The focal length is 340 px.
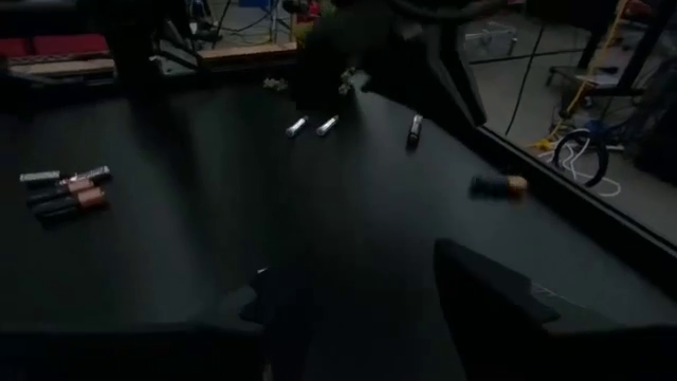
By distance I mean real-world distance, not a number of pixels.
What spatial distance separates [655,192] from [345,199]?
2139 millimetres

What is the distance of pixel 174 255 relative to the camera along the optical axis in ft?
0.850

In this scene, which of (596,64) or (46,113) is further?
(596,64)

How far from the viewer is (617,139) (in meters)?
2.074

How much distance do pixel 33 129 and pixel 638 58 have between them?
10.344ft

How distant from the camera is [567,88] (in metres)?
2.646

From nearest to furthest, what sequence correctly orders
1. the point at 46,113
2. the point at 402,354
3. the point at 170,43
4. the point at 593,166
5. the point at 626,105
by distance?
the point at 402,354 < the point at 46,113 < the point at 170,43 < the point at 593,166 < the point at 626,105

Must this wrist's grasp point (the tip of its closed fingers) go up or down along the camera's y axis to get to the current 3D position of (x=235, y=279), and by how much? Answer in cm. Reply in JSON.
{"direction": "down", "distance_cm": 4.4}

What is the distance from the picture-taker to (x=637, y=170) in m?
1.898

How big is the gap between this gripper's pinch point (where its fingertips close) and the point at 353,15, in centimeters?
13.1

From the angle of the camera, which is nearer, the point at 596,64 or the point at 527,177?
the point at 527,177

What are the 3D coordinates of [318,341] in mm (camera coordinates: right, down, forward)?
(-14, 92, 211)

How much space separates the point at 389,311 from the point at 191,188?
214mm

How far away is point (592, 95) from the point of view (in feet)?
7.717

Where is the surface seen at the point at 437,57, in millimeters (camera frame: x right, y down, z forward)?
(61, -86, 220)

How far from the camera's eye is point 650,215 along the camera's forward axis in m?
1.597

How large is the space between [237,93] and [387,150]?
25.3 centimetres

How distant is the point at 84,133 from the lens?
39.5cm

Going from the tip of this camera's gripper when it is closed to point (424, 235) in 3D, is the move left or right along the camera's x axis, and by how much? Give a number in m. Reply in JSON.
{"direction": "right", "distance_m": 0.059}

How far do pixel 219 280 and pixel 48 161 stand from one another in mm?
256

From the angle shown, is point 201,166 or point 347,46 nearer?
point 347,46

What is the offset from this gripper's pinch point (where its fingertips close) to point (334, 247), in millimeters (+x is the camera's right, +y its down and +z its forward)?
(-16, 25, 164)

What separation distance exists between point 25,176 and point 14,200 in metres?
0.027

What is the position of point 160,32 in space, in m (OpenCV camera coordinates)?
(-0.270, -0.236, 0.506)

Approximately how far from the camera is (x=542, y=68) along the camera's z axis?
3.146 meters

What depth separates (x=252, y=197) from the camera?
0.317m

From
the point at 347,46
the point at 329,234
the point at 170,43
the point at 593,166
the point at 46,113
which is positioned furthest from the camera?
the point at 593,166
